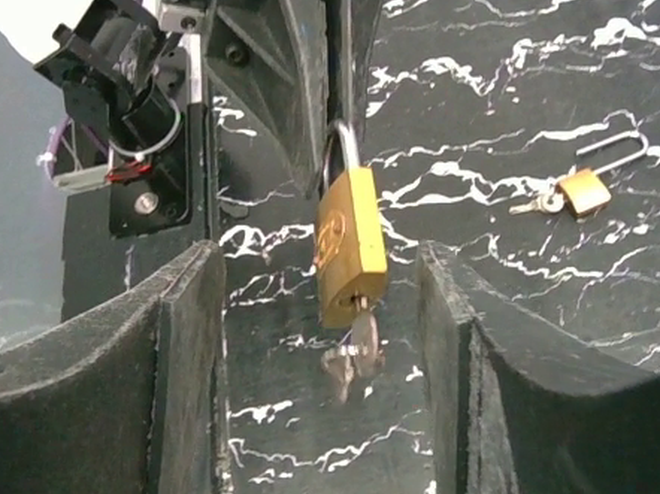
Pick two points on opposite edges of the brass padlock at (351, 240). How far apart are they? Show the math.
Actual span: about 5.8 cm
Opposite edges: (351, 132), (351, 323)
Span in the image = 323 - 132 = 191 px
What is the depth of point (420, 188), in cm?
49.9
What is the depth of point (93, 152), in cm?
58.1
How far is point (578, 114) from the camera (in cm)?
50.8
